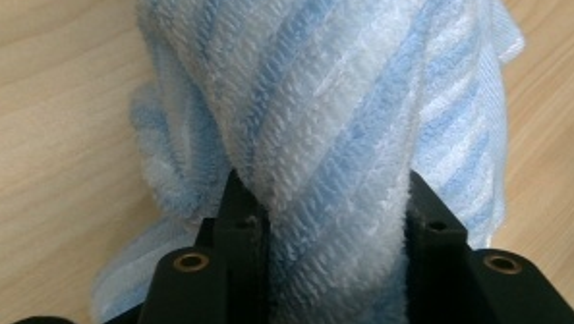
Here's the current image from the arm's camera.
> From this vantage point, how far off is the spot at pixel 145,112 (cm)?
16.7 cm.
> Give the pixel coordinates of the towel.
329,103
